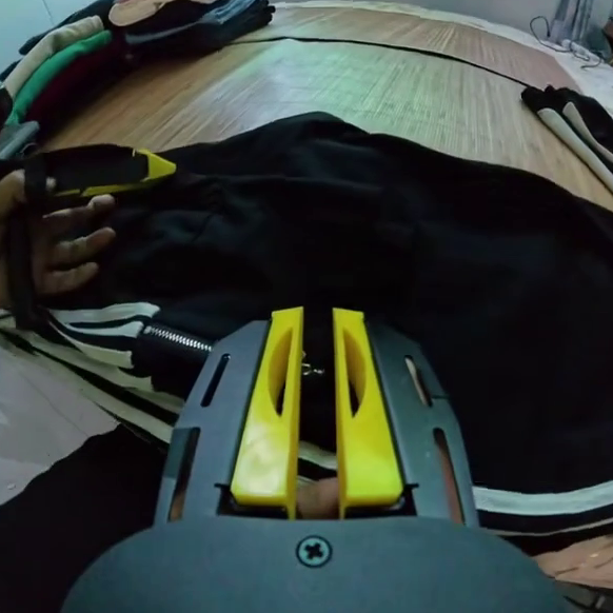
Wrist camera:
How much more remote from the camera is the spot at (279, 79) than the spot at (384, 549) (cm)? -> About 37.6 cm.
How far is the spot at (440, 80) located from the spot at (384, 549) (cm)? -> About 59.8 cm.
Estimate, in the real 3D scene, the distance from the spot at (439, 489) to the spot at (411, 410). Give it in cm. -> About 2.4 cm.
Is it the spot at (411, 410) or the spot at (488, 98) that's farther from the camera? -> The spot at (488, 98).
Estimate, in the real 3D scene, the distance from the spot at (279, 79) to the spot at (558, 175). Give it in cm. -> About 44.4 cm.
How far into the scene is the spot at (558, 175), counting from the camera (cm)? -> About 26.6 cm.
